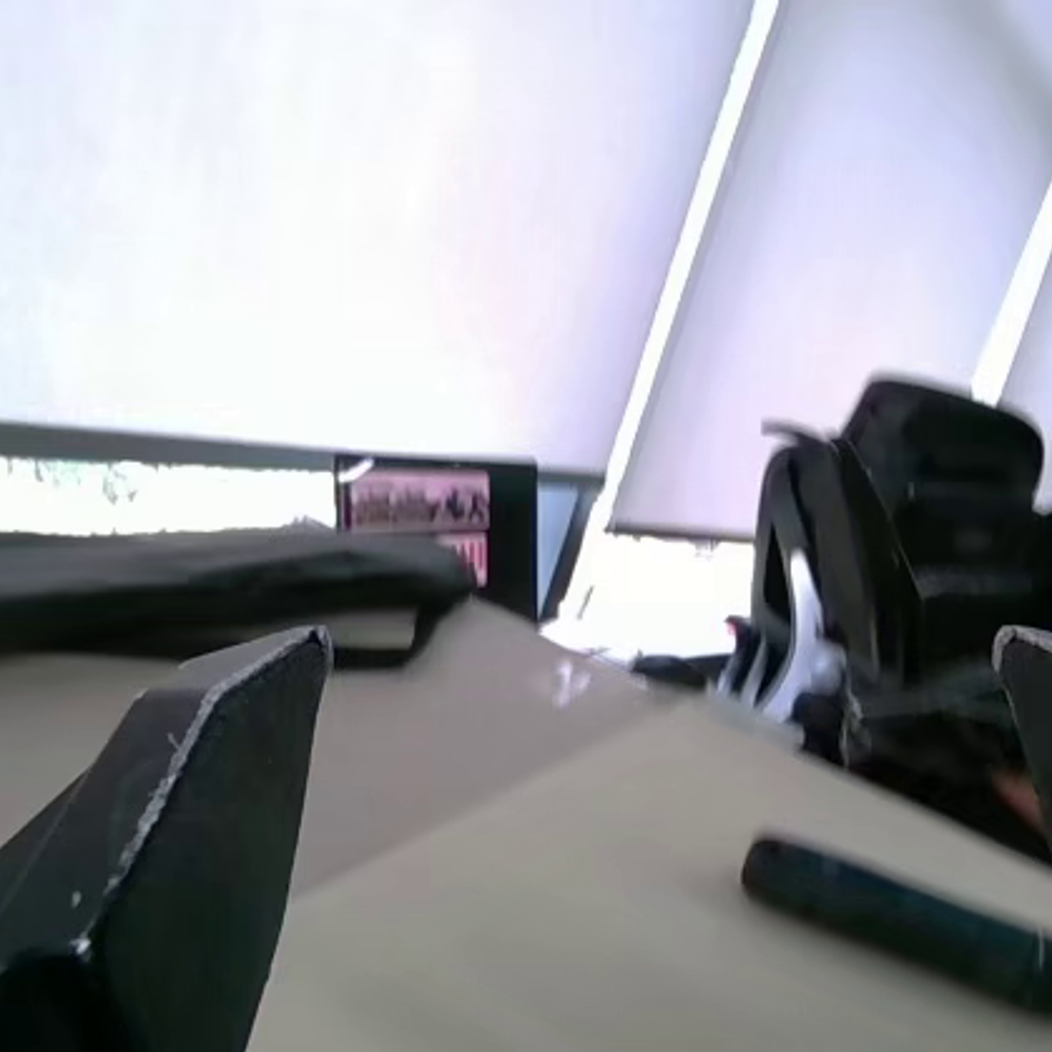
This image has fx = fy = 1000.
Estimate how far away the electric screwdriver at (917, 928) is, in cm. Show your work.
True span ≈ 3.5 cm
Endpoints: (904, 960), (932, 893)
Span in the image = sqrt((932 - 904)^2 + (960 - 893)^2) = 73 px
Depth = focal length * true span / span in the image = 1000 * 3.5 / 73 = 47.9 cm
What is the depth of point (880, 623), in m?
0.224
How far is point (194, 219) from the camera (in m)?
0.831
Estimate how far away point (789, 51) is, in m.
1.247
